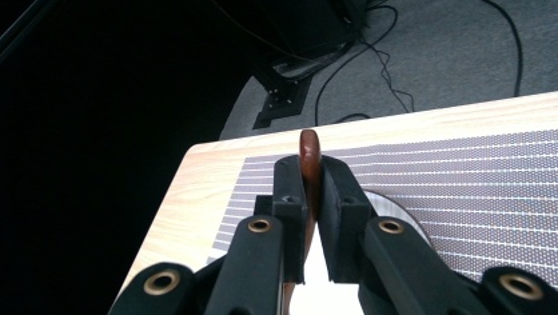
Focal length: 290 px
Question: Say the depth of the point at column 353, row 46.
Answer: The camera is 59.7 in from the point at column 353, row 46.

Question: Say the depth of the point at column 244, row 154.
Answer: The camera is 19.1 in from the point at column 244, row 154.

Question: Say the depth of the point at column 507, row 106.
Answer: The camera is 10.7 in from the point at column 507, row 106.

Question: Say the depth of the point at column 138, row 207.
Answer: The camera is 42.0 in from the point at column 138, row 207.

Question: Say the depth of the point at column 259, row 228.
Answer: The camera is 2.8 in from the point at column 259, row 228.

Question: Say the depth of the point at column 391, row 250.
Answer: The camera is 2.4 in from the point at column 391, row 250.

